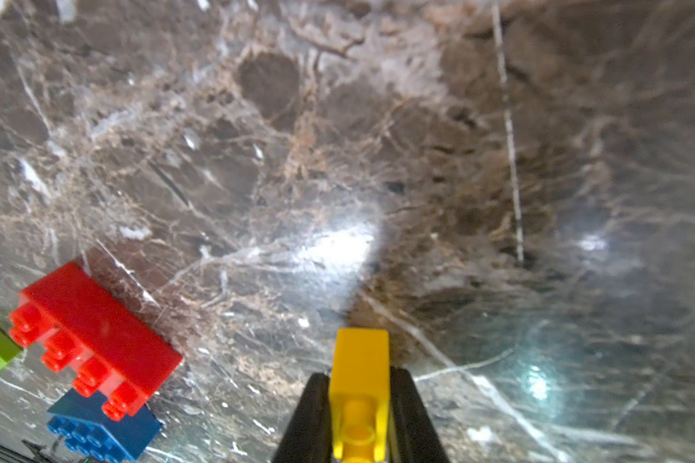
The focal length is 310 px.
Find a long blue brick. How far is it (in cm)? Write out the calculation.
Pixel: (105, 439)
Edge pixels: (48, 412), (151, 441)
Apparent size = √((151 - 48)² + (441 - 412)²) = 107 px
Real size ≈ 6.5 cm
Distance from the camera = focal length · real size / apparent size = 310 · 6.5 / 107 = 18.8 cm
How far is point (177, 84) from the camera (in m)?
0.080
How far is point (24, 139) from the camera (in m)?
0.110
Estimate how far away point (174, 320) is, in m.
0.134
